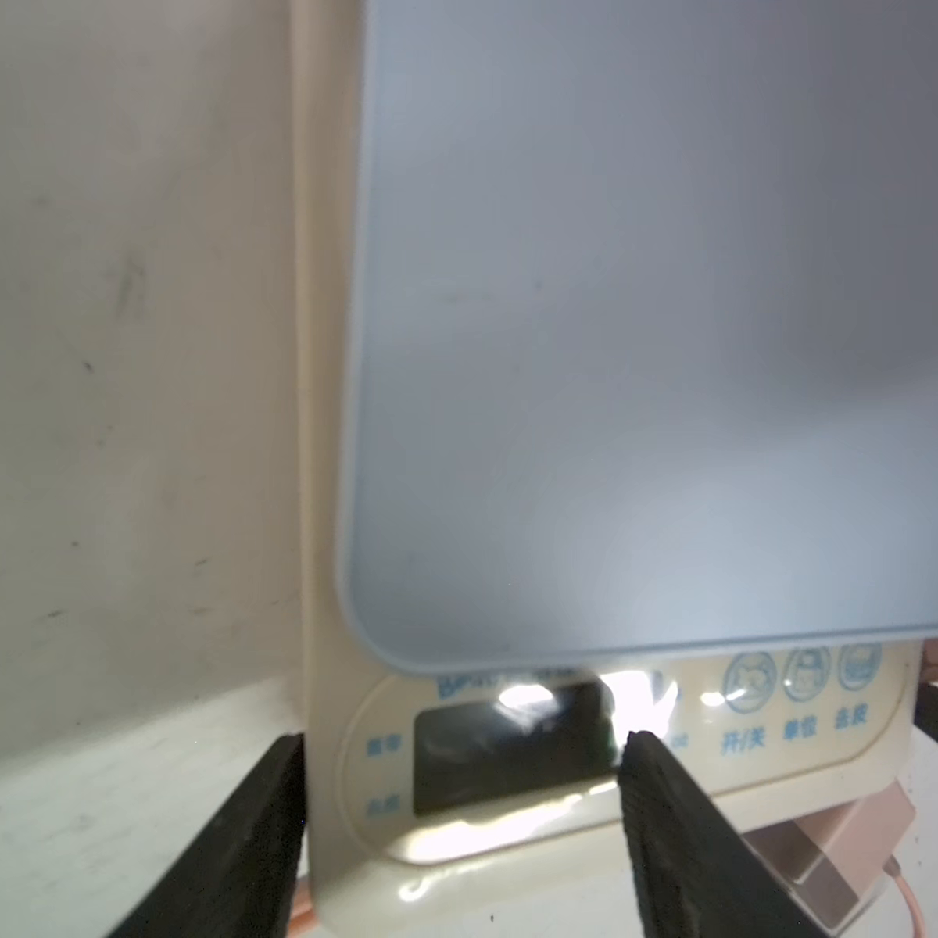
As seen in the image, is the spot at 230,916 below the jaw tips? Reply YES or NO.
YES
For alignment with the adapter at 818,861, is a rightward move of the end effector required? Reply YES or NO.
YES
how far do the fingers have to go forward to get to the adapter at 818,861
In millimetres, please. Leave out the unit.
22
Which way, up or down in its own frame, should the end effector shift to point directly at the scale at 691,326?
up
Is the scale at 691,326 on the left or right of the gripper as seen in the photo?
right
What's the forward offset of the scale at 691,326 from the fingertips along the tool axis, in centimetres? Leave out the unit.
1.4
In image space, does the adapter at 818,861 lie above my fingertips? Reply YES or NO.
NO
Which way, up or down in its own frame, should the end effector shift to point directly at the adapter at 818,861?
down
